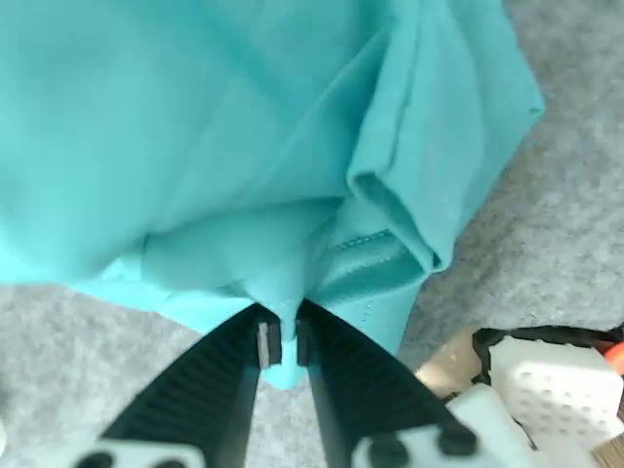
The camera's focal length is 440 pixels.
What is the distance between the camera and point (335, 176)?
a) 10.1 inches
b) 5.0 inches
b
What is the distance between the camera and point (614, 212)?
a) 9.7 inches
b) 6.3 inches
b
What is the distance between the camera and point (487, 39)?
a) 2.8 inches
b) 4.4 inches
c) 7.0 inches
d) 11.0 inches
b
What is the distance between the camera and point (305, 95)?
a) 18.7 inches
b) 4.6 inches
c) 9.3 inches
b
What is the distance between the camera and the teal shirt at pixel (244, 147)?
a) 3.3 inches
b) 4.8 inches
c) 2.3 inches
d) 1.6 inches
b
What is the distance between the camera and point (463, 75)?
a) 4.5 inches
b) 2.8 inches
a
